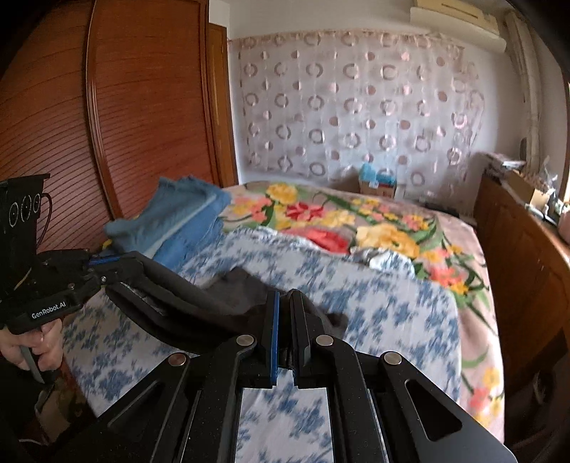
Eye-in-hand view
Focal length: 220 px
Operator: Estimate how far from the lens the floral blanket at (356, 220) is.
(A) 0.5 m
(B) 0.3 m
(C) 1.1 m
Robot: C
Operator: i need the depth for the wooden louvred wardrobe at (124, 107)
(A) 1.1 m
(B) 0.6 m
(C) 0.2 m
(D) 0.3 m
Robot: B
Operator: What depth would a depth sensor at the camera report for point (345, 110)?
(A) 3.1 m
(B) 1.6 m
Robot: B
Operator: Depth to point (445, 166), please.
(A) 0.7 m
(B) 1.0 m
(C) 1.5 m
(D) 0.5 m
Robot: C
